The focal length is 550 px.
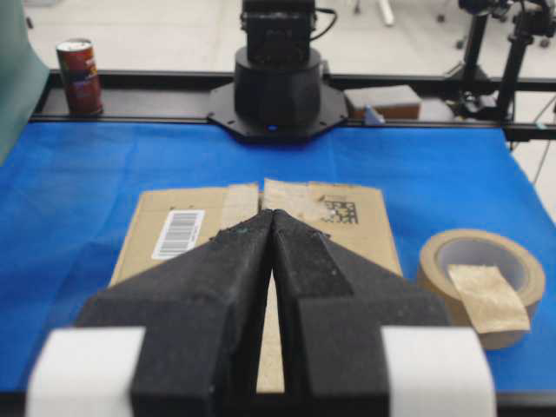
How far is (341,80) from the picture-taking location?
71.5 centimetres
